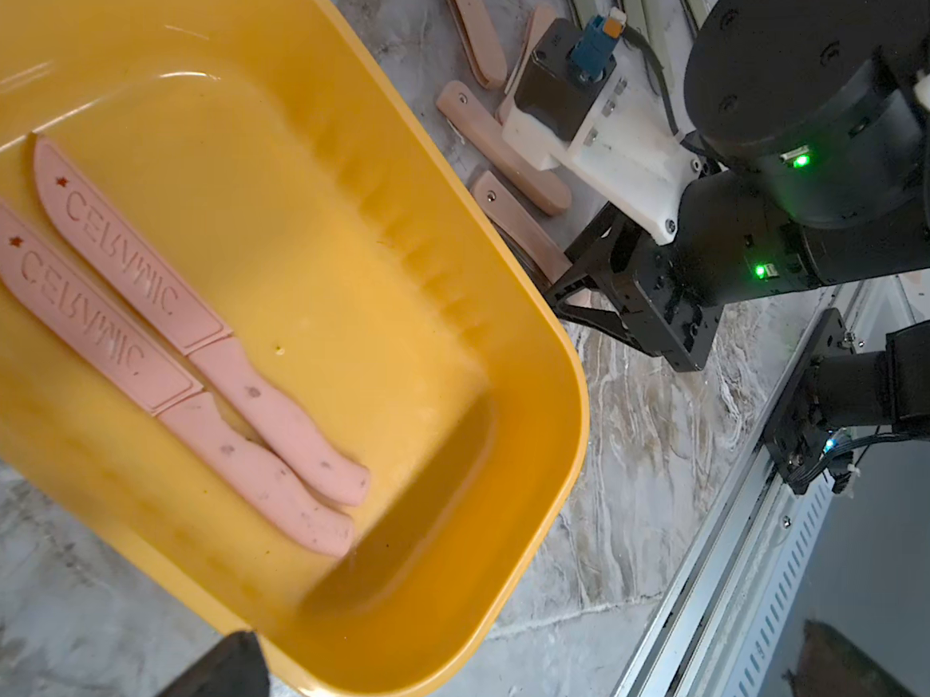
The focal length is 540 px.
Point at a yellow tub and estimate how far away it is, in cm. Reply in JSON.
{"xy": [136, 33], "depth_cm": 19.4}
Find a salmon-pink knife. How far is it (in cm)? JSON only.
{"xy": [89, 222], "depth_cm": 19.2}
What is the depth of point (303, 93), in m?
0.228
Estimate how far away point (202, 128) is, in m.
0.221
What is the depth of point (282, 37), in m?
0.210
